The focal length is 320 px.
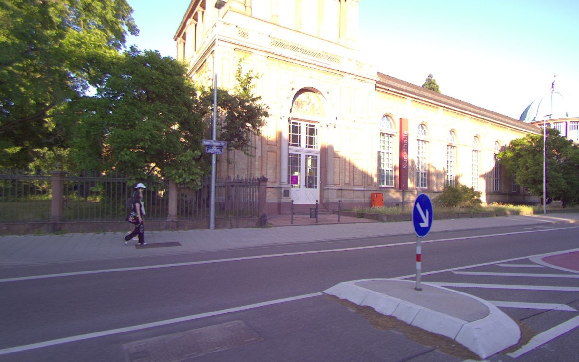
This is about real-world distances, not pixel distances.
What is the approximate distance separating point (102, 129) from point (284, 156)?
1080 cm

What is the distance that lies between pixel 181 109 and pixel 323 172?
11857 mm

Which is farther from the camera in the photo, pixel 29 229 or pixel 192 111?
pixel 192 111

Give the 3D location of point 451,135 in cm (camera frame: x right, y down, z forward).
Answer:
(1639, -446, 3319)

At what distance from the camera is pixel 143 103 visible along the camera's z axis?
11.1m

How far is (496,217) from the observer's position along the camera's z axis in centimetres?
2084

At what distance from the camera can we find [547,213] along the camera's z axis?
85.1ft

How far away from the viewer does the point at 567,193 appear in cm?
3527

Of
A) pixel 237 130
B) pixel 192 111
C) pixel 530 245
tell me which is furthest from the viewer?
pixel 237 130

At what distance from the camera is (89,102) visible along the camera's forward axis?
10.6 meters

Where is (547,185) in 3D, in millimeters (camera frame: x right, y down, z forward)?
(25175, 389, 32106)

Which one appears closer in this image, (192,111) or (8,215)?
(8,215)

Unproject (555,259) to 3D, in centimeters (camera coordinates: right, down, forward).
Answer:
(621, 176, 765)

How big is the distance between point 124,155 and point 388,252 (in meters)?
8.60

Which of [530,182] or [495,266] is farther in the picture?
[530,182]

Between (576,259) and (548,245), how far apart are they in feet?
8.38

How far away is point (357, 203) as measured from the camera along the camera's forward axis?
75.5ft

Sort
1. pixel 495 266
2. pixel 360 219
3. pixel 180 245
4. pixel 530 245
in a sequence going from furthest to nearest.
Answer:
pixel 360 219 → pixel 530 245 → pixel 180 245 → pixel 495 266

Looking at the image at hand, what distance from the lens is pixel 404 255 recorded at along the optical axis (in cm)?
806

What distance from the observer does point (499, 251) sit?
875 centimetres

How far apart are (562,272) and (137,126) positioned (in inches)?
456

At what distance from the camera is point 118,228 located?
37.2 ft

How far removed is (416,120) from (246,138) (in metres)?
19.3
